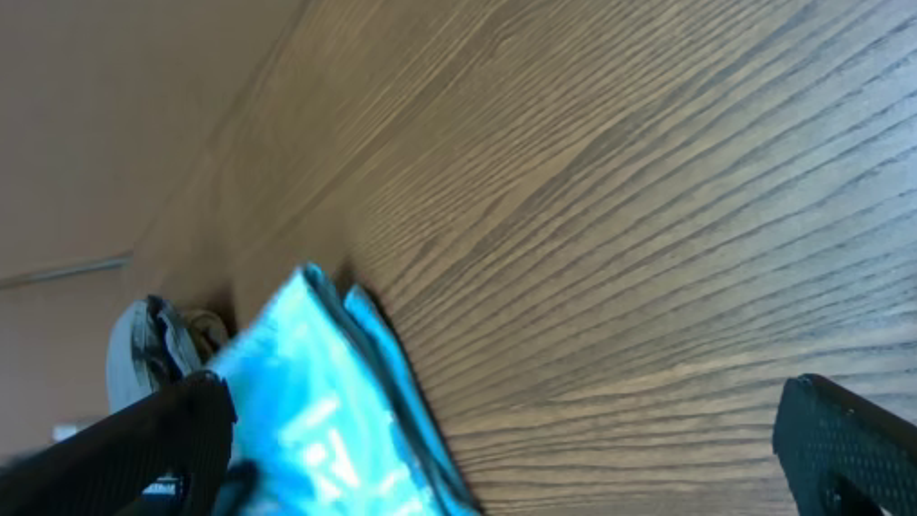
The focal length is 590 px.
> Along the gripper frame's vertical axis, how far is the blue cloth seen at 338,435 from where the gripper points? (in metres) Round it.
Move the gripper 0.26 m down.
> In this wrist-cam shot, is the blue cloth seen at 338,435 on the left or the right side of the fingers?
Looks like left.
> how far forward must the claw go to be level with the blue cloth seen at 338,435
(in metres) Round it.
0.23 m or so.
